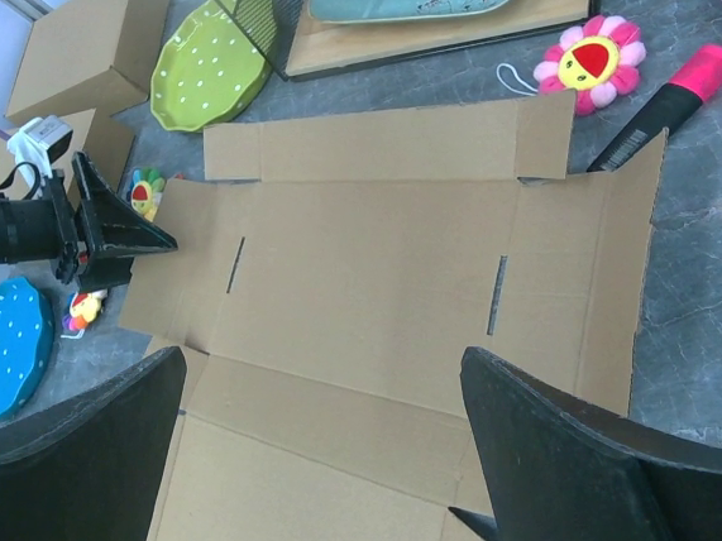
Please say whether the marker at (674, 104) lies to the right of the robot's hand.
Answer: Yes.
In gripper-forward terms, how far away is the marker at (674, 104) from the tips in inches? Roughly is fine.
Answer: Approx. 8 inches.
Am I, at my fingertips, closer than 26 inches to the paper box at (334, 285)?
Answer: Yes.
